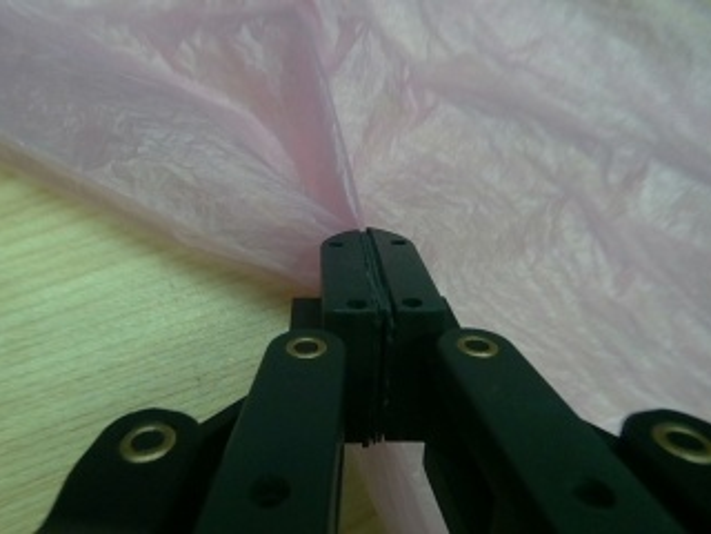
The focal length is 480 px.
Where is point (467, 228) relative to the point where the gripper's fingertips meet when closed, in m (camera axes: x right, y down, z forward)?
(0.028, -0.013, 0.023)

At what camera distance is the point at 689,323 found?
0.132m

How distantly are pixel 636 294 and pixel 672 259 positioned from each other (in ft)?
0.061

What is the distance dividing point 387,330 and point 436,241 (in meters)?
0.055

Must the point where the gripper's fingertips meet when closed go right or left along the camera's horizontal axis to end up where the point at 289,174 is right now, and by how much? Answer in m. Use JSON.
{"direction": "left", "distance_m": 0.020}

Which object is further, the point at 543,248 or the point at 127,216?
the point at 543,248

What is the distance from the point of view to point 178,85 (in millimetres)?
133

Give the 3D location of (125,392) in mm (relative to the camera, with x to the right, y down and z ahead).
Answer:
(-50, 28, 102)

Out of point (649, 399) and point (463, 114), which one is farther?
point (463, 114)

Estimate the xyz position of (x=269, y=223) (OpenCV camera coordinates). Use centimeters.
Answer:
(-2.0, -1.0, 10.9)

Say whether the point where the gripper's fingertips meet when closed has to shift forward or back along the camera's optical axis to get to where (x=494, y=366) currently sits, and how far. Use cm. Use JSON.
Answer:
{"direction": "back", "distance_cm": 4.1}

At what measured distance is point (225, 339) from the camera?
11.1 centimetres

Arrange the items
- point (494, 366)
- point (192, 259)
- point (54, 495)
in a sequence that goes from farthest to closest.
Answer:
point (192, 259) > point (54, 495) > point (494, 366)

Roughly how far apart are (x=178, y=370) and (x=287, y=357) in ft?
0.155

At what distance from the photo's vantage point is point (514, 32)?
6.95 inches

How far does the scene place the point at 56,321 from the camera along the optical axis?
0.349 feet

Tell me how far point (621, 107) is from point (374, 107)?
0.085 meters

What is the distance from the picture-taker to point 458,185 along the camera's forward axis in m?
0.141

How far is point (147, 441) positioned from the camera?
0.192 ft

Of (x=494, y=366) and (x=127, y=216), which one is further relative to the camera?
(x=127, y=216)

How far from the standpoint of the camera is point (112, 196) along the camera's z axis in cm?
10.7

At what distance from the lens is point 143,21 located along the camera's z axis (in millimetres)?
142

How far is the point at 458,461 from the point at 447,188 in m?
0.086

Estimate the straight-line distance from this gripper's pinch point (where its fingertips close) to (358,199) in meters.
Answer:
0.021

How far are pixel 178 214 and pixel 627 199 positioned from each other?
0.128 meters

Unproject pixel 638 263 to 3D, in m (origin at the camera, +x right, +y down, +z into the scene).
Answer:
(0.078, -0.001, 0.139)

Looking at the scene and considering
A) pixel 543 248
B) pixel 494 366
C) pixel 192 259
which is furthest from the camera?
pixel 543 248
